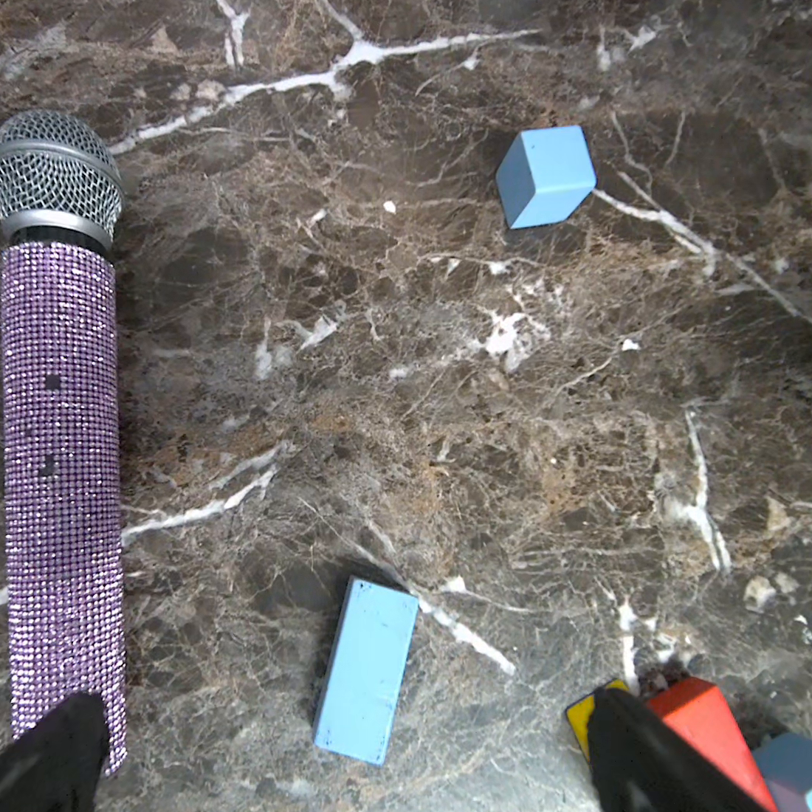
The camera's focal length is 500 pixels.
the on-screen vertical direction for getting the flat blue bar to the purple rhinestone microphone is up
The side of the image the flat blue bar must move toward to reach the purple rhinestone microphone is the left.
